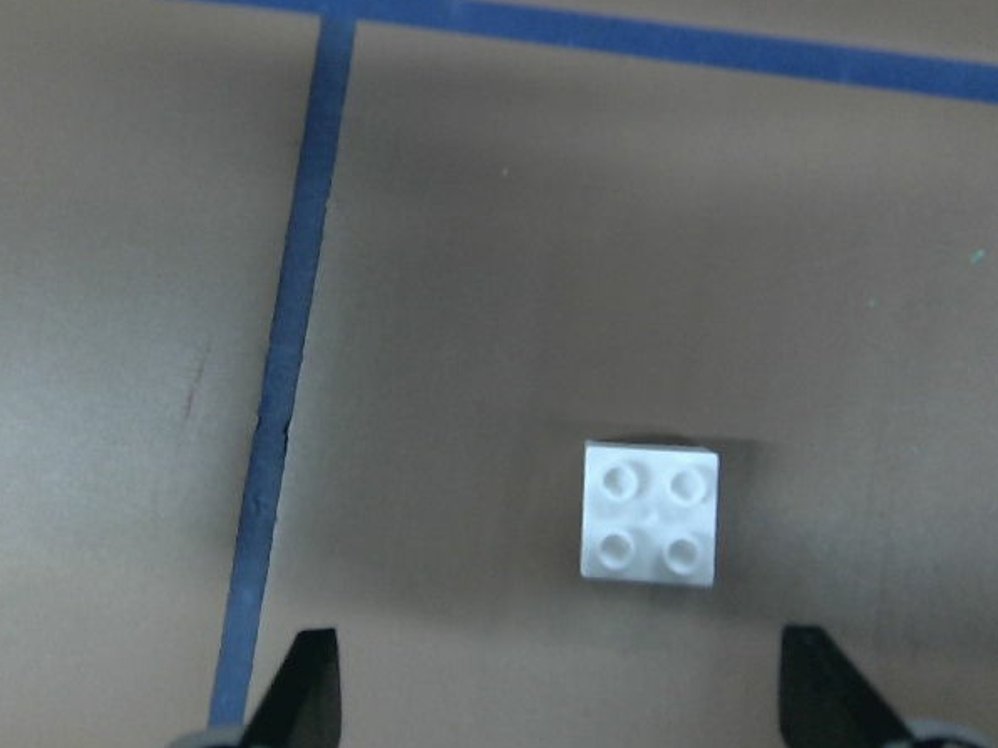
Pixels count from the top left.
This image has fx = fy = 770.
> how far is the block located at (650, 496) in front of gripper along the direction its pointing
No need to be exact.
about 0.03 m
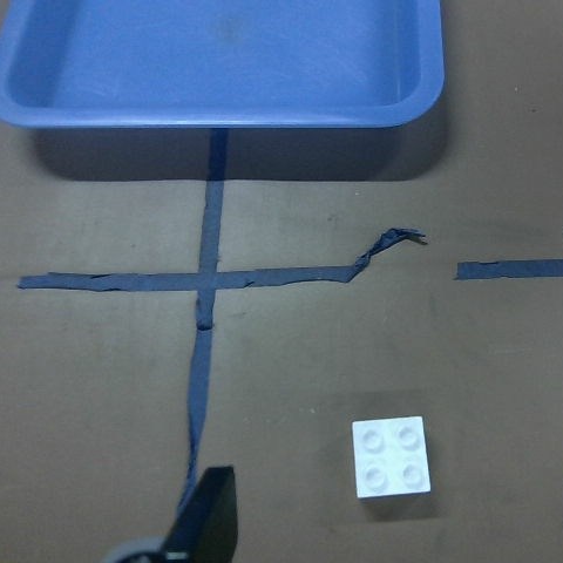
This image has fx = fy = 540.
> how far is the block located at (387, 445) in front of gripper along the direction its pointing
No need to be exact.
about 0.07 m
